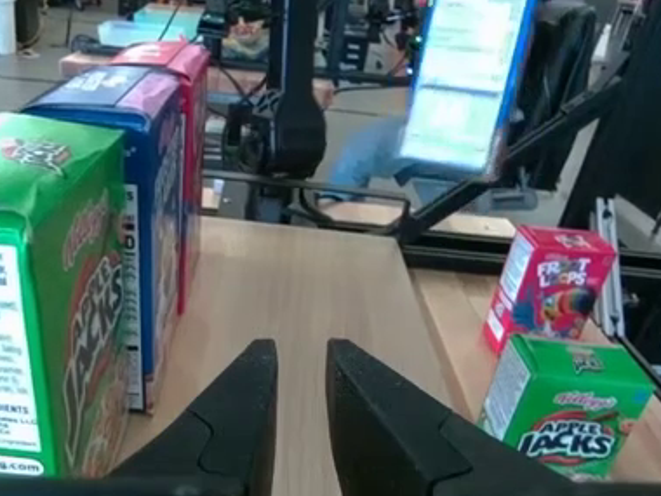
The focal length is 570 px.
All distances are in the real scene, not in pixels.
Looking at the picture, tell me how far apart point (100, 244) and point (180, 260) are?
0.112 metres

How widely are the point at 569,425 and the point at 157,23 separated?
1.949 metres

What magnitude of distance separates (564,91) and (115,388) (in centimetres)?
165.5

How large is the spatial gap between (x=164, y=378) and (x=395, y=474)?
0.633ft

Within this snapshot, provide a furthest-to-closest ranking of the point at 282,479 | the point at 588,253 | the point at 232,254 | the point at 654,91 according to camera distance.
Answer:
the point at 654,91 > the point at 588,253 > the point at 232,254 > the point at 282,479

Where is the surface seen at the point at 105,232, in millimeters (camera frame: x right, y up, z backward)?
(-65, 5, -155)

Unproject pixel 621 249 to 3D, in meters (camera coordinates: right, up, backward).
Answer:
(0.368, -0.003, -0.771)

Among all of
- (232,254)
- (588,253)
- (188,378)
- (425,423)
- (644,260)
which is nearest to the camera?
(425,423)

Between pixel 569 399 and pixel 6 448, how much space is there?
31.7 centimetres

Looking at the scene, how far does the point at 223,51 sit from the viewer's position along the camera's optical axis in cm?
176.6

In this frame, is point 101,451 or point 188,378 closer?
point 101,451

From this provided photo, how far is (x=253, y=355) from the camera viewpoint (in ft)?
0.313

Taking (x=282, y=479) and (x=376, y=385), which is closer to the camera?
(x=376, y=385)

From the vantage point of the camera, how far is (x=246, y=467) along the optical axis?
59 millimetres

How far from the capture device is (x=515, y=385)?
361 mm

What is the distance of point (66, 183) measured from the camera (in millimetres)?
121

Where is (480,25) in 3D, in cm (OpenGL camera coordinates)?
(7.3, 11.1, -29.5)

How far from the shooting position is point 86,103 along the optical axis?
0.168 metres

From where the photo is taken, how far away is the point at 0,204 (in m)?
0.102

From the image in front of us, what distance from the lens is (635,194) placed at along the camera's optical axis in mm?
3717

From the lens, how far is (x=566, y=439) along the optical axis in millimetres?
365

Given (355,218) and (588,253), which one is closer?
(588,253)

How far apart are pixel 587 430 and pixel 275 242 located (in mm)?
226
